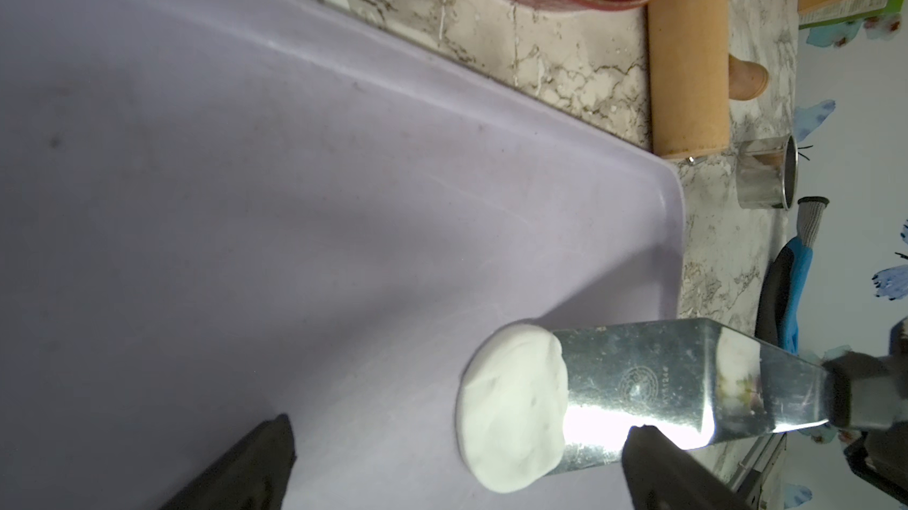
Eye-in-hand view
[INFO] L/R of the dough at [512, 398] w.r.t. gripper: Right.
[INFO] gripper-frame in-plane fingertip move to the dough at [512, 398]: 23 millimetres right, 33 millimetres down.
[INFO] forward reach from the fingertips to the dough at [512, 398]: 41 millimetres.
